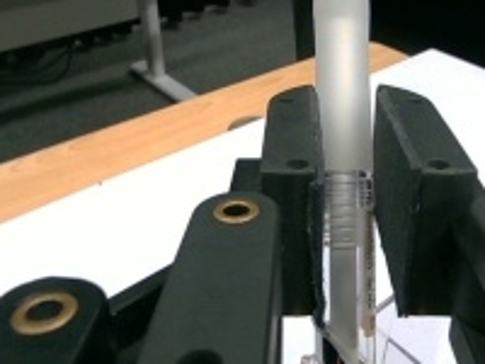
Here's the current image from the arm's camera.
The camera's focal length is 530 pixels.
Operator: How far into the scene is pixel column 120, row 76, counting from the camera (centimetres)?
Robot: 201.8 centimetres.
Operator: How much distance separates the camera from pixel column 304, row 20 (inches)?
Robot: 59.1 inches.
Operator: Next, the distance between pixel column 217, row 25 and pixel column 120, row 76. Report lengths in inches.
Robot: 24.4 inches.
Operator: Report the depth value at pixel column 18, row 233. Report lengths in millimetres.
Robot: 347 millimetres.
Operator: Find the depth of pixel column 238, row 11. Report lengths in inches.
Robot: 102.4 inches.
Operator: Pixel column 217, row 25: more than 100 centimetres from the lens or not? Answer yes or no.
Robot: Yes.
